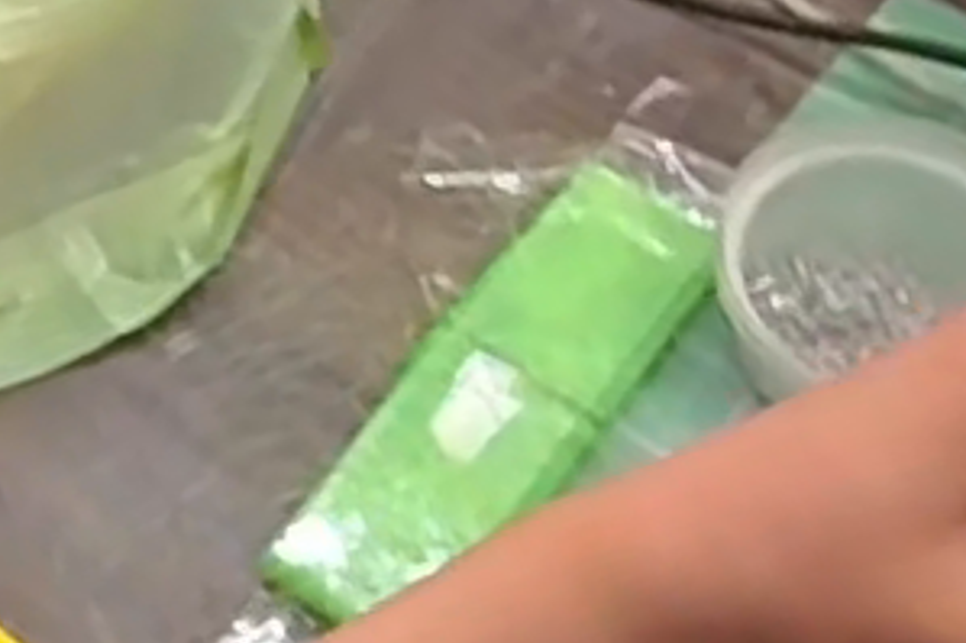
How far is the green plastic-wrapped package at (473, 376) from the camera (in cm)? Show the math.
Edge pixels: (652, 185), (325, 625)
Actual size ≈ 16.8 cm
Size in pixels = √((652 - 325)² + (625 - 185)²) = 548 px
Focal length ≈ 1850 px
Depth = focal length × actual size / size in pixels = 1850 × 16.8 / 548 = 56.7 cm
